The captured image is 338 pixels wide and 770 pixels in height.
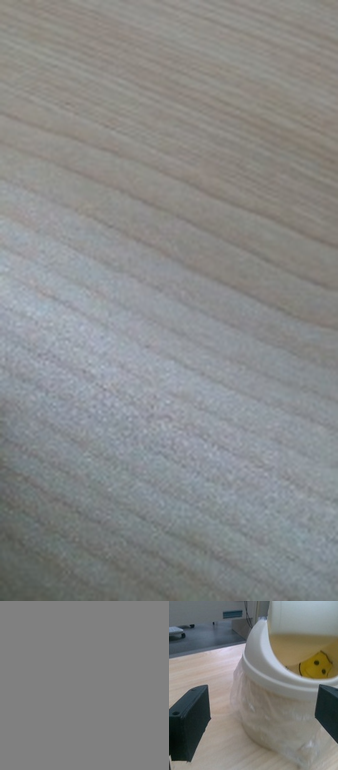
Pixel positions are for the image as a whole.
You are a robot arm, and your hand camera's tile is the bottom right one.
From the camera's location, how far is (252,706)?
19.6 cm

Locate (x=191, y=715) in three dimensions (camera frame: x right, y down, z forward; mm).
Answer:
(-29, 14, 70)

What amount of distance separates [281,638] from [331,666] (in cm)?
10.7

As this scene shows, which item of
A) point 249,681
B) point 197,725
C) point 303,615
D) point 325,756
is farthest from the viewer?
point 325,756

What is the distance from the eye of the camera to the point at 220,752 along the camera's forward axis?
23.1 cm

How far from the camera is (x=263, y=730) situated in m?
0.206

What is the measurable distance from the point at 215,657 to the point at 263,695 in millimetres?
308

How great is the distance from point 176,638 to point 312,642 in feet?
6.338

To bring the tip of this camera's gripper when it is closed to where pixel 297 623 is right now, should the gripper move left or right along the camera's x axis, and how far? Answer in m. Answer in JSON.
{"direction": "right", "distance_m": 0.039}

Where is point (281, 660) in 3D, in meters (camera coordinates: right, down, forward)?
(0.038, -0.034, 0.211)

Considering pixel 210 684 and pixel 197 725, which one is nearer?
pixel 197 725

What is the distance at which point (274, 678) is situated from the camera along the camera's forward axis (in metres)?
0.155

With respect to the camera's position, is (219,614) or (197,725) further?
(219,614)

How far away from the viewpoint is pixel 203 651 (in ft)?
5.189

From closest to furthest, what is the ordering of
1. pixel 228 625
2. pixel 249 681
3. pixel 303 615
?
pixel 303 615
pixel 249 681
pixel 228 625

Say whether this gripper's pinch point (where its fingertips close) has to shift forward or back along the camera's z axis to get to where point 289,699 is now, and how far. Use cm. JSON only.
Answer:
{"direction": "forward", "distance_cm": 4.7}

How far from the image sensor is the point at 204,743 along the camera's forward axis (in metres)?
0.239

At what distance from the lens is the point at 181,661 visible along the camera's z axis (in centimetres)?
40.9

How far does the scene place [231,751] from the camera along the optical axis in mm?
234

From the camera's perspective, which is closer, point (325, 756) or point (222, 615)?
point (325, 756)

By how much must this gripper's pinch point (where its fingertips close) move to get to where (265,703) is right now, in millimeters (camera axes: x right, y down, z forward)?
(9, 13, 63)

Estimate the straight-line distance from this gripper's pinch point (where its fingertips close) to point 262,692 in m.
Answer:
0.059

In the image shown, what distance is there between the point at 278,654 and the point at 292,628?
0.045 m

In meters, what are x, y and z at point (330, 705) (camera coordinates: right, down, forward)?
(0.043, 0.011, 0.087)

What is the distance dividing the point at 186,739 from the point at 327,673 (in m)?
0.228

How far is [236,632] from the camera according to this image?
2038 millimetres

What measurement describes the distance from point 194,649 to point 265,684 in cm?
162.0
